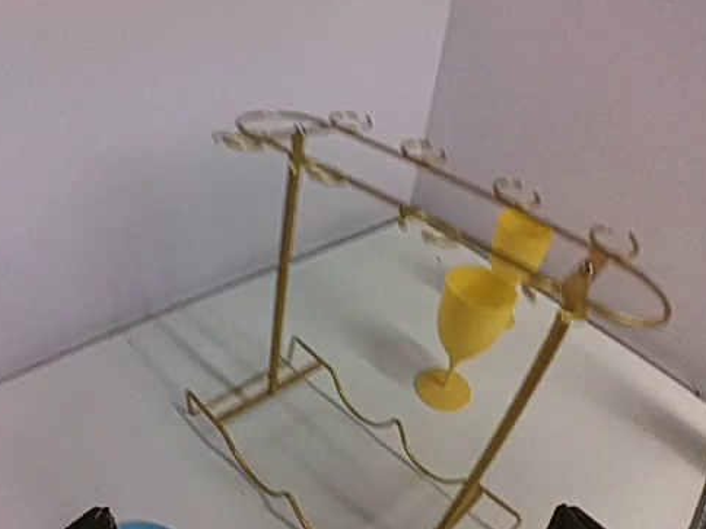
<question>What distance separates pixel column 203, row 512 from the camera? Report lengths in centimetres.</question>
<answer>42.9 centimetres</answer>
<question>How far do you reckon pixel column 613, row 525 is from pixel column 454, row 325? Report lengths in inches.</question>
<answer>12.0 inches</answer>
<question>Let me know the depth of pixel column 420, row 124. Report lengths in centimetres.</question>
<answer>93.9 centimetres</answer>
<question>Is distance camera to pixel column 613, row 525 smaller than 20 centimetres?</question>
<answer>no</answer>
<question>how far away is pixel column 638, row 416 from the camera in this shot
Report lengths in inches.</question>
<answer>24.1 inches</answer>
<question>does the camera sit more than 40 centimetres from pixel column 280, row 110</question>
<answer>yes</answer>
